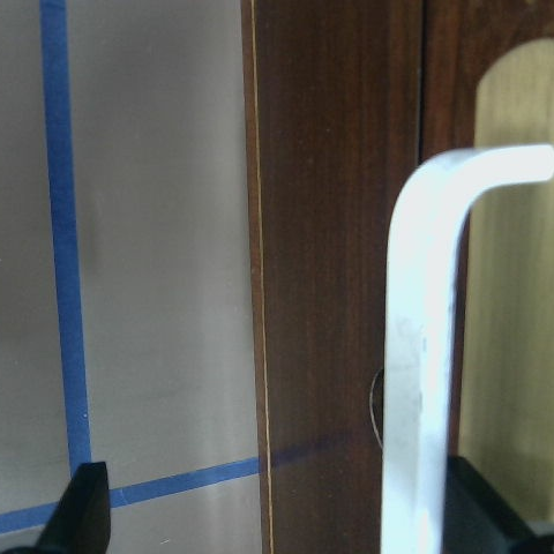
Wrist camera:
the shut drawer at (x=449, y=69) L/R of the jaws = Right.
vertical gripper jog to the shut drawer at (x=449, y=69) in wrist frame = 0.113 m up.
viewer distance to the shut drawer at (x=449, y=69) = 0.137 m.
